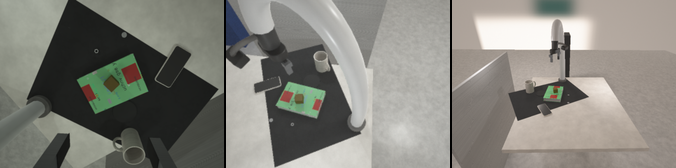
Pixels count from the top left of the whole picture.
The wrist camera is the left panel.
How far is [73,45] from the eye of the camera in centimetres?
41.1

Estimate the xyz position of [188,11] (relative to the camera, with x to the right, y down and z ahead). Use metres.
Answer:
(0.255, -0.242, 0.386)

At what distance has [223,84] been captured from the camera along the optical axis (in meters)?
0.45

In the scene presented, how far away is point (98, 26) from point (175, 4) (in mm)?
265

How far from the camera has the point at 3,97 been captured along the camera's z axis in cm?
120.9

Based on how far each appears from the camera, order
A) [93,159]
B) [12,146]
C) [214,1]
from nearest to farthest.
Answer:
1. [214,1]
2. [93,159]
3. [12,146]

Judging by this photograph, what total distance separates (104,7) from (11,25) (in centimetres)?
32.2

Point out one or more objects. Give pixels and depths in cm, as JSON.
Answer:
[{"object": "nut", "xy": [95, 50], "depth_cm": 40.8}, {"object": "phone", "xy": [173, 66], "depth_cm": 42.0}, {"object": "coin", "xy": [124, 34], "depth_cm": 40.1}, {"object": "cube", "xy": [111, 83], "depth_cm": 37.2}, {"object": "mug", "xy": [129, 142], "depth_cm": 41.1}, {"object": "book", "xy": [122, 93], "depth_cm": 42.0}]

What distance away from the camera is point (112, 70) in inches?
15.76

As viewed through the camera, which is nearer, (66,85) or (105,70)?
(105,70)

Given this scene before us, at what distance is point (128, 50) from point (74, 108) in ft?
1.02

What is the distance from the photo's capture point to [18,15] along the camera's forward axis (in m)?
0.39

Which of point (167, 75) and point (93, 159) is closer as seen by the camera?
point (167, 75)

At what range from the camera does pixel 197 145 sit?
579 millimetres

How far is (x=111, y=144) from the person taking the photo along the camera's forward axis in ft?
1.67

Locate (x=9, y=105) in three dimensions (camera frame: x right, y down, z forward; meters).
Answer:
(-1.098, 0.226, 1.231)

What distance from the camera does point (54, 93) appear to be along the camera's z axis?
45.3 centimetres

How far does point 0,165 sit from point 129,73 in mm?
2041
